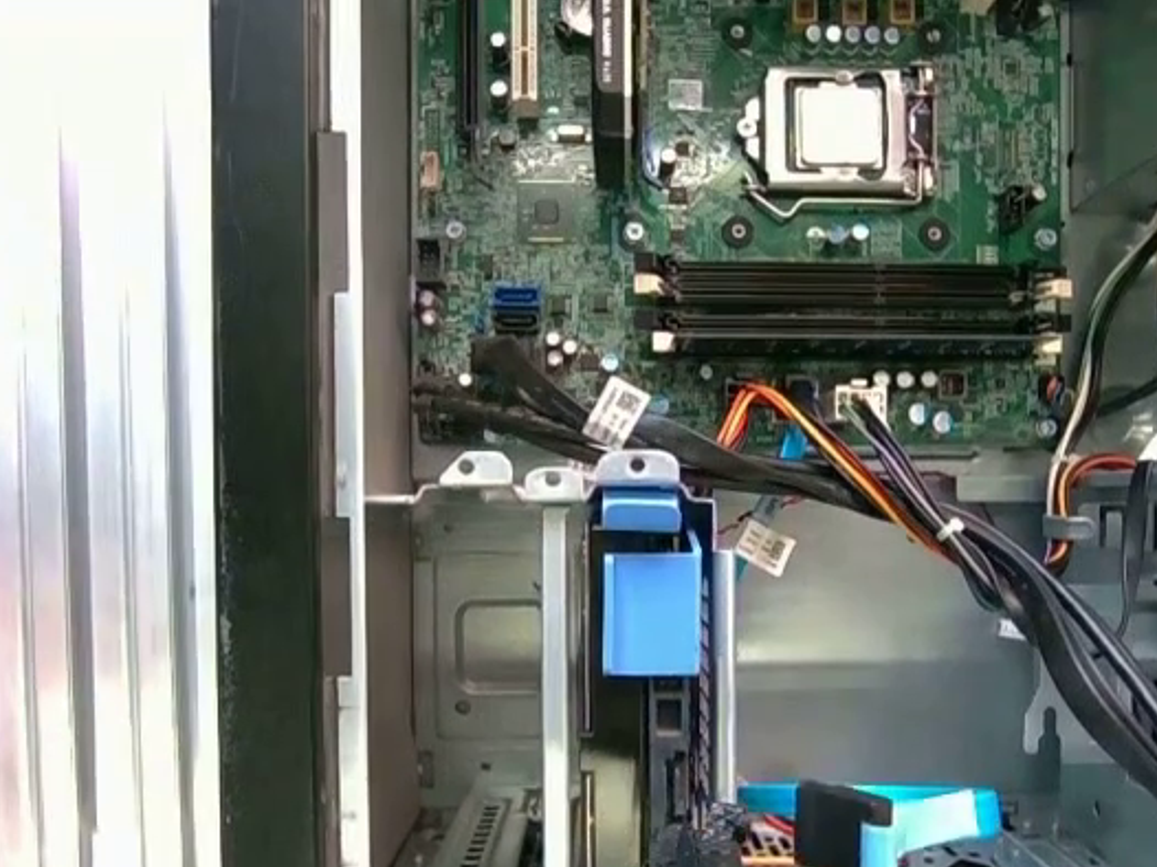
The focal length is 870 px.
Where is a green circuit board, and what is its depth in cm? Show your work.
Position in the image: (997, 82)
Edges: (419, 207), (1059, 207)
Span in the image = 1059 − 419 = 640 px
Actual span ≈ 24.3 cm
Depth = focal length × actual span ÷ span in the image = 870 × 24.3 ÷ 640 = 33.0 cm
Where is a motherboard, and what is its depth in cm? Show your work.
Position in the image: (698, 192)
Edges: (416, 216), (1061, 216)
Span in the image = 1061 − 416 = 645 px
Actual span ≈ 24.5 cm
Depth = focal length × actual span ÷ span in the image = 870 × 24.5 ÷ 645 = 33.0 cm
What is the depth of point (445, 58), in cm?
32.0
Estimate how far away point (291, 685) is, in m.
0.166
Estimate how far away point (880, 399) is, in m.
0.304
